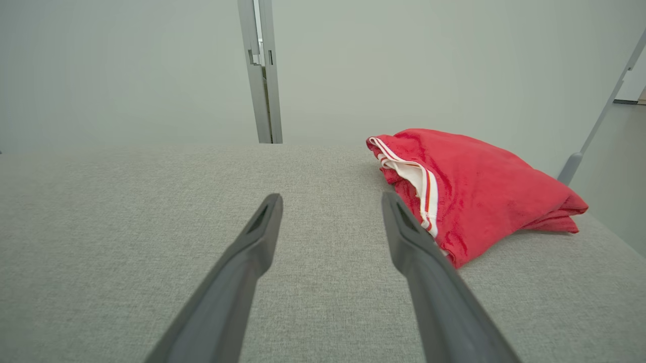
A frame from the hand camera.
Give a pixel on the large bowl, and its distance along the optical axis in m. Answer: I can't answer that: there isn't a large bowl in the photo.
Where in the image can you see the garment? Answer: (x=475, y=192)
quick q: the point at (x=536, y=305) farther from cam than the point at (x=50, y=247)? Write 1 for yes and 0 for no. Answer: 0
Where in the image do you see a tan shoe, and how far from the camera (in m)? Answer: This image doesn't seem to have a tan shoe in it.
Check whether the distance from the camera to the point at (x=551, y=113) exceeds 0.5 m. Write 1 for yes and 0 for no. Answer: 1
